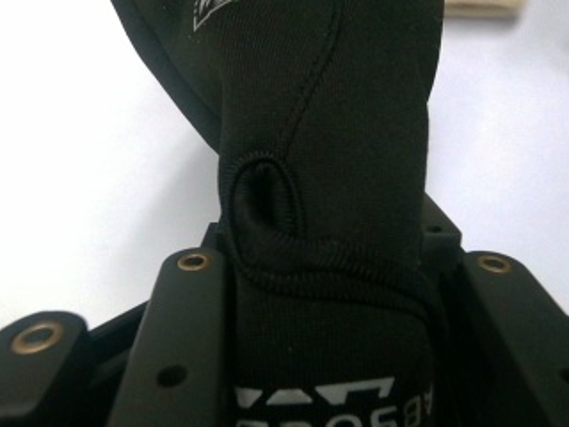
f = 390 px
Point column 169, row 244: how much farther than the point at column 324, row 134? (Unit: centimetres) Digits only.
13.1
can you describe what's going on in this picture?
a black fabric item with stitched seams and some pale printed lettering sits between the dark jaws of a gripper. the surface behind it is plain and whitish, and a bit of something tan pokes in at the top right.
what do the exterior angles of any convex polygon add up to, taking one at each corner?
they always add up to 360 degrees.
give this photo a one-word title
gripped
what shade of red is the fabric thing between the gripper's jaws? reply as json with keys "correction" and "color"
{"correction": "the fabric item isn't red", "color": "black"}
